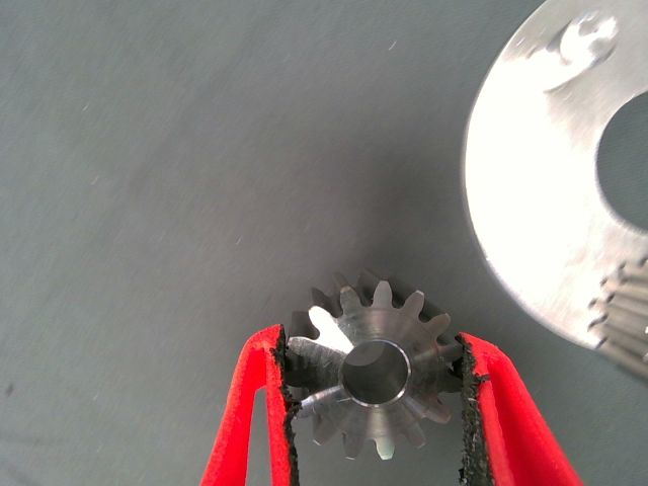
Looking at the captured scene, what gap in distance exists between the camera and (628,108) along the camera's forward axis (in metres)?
0.137

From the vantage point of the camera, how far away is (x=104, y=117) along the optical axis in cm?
14.0

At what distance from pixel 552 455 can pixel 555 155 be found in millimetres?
105

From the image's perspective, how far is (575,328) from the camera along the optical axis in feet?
0.469

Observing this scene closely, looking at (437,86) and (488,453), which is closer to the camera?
(488,453)

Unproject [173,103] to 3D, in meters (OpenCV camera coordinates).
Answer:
(-0.056, -0.051, 0.140)

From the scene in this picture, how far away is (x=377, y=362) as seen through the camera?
0.089m

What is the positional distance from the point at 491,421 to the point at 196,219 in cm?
11.6

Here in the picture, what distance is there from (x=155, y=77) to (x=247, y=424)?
12.4cm

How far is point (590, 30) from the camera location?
12.9cm

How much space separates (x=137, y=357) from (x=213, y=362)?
29mm

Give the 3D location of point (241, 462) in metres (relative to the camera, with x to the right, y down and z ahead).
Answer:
(-0.015, 0.036, 0.066)

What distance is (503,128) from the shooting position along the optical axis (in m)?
0.133

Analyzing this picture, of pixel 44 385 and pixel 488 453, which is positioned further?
pixel 44 385

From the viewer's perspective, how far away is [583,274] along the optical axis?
140 mm

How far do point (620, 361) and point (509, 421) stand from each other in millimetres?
105

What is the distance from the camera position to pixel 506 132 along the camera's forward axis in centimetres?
13.3

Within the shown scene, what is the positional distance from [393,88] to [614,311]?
0.366 ft

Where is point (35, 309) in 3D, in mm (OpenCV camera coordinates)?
(-113, 24, 149)

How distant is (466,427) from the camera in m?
0.076
